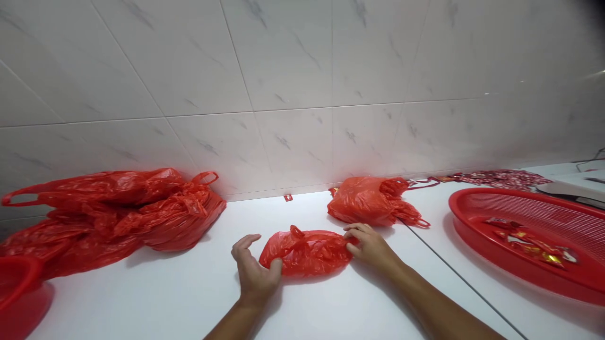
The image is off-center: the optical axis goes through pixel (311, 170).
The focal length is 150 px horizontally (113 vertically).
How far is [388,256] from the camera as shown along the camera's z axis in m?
0.304

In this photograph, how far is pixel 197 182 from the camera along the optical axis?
54.1 cm

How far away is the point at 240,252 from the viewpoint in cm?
29.0

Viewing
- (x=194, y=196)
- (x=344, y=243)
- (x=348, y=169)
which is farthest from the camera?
(x=348, y=169)

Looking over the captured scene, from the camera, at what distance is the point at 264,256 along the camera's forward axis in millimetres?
320

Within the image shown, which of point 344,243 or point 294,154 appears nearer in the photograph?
point 344,243

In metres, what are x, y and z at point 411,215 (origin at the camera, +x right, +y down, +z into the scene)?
(0.315, 0.190, 0.472)

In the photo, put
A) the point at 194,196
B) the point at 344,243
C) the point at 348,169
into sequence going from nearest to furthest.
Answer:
the point at 344,243 < the point at 194,196 < the point at 348,169

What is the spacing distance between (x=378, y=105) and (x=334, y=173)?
1.223ft

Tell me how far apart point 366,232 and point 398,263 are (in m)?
0.086

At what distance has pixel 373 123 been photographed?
1.770ft

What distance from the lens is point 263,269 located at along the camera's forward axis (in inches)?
11.06

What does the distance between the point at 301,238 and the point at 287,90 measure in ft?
1.724

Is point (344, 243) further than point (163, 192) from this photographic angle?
No

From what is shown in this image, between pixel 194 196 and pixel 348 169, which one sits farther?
pixel 348 169

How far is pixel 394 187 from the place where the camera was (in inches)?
21.31

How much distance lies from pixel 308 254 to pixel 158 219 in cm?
40.2

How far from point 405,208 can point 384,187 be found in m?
0.106

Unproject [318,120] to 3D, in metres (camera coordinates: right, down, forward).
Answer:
(0.022, -0.221, 0.502)

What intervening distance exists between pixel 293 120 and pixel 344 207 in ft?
1.323

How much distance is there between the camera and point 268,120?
480mm

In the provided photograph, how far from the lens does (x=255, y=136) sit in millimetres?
507

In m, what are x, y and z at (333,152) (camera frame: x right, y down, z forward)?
(0.087, -0.090, 0.591)
